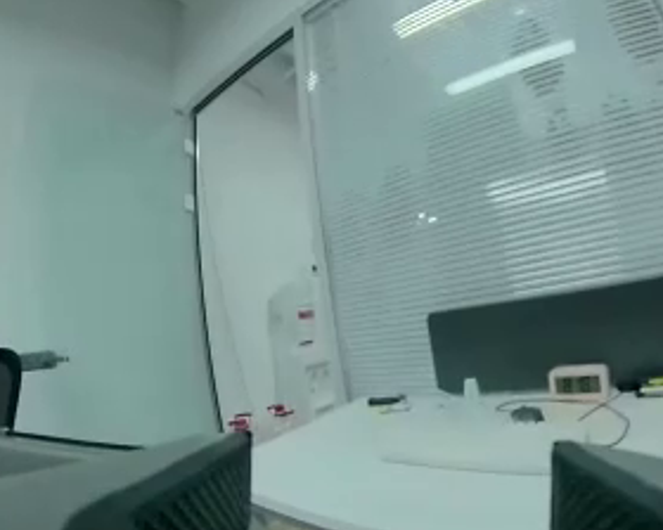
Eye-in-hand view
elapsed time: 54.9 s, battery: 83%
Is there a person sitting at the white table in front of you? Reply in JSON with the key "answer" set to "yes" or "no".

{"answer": "no"}

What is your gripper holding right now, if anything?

Nothing

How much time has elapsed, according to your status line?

54.9 s

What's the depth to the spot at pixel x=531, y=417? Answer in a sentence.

The spot at pixel x=531, y=417 sits about 0.59 meters away.

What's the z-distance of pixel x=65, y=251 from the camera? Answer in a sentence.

It's about 1.51 meters away.

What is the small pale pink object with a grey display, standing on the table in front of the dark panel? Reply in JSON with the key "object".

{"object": "digital clock"}

